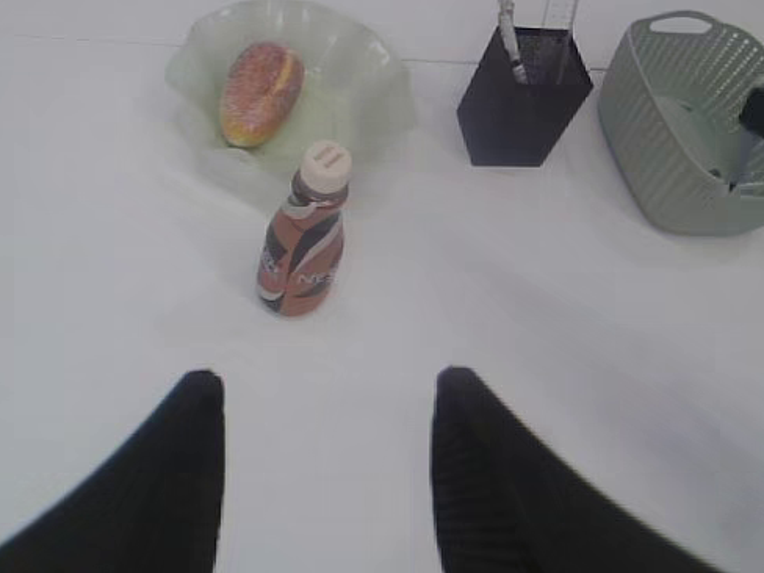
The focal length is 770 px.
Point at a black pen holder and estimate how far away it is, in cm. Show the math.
Position in the image: (511, 121)
Edge pixels: (492, 164), (556, 32)
Size in the image = sqrt((556 - 492)^2 + (164 - 32)^2) = 147 px
Actual size: about 12.8 cm
Distance = focal length * actual size / size in the image = 770 * 12.8 / 147 = 67.0 cm
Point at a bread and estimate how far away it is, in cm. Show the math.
Position in the image: (263, 83)
Edge pixels: (233, 145), (282, 47)
Size in the image = sqrt((282 - 233)^2 + (145 - 47)^2) = 110 px
Actual size: about 9.8 cm
Distance = focal length * actual size / size in the image = 770 * 9.8 / 110 = 68.6 cm
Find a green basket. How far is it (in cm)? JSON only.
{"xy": [678, 86], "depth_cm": 81.6}
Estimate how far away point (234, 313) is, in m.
0.59
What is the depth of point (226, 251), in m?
0.62
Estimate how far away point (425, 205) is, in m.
0.68
